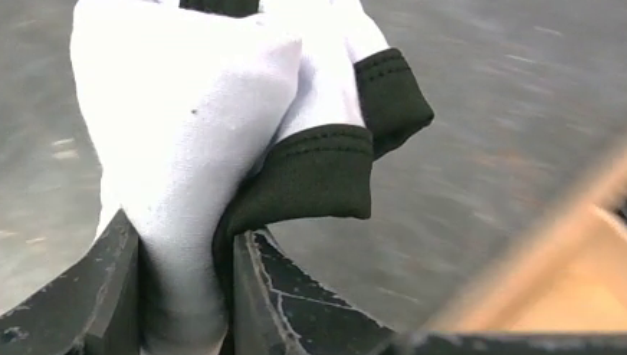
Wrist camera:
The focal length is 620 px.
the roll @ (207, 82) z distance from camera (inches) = 4.4
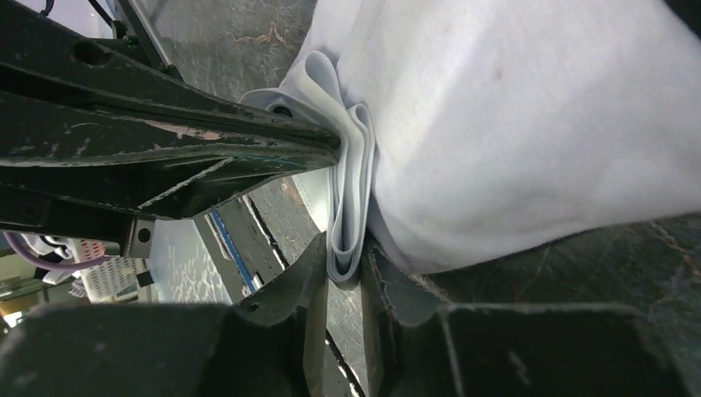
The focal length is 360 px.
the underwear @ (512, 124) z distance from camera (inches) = 3.1
